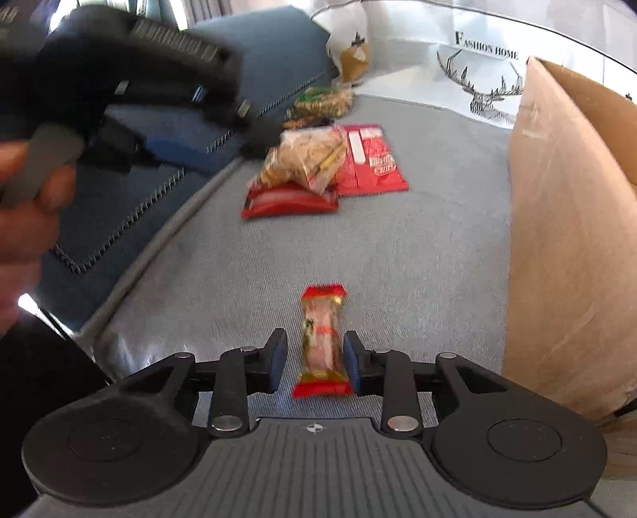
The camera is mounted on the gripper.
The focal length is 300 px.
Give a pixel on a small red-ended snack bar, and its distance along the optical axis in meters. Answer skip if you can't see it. (x=323, y=342), 0.137 meters
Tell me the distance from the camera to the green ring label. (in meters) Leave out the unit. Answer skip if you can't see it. skip
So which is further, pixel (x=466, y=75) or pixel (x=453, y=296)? pixel (x=466, y=75)
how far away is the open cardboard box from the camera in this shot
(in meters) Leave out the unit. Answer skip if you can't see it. 0.099
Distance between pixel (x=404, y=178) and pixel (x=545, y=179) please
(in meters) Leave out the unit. 0.143
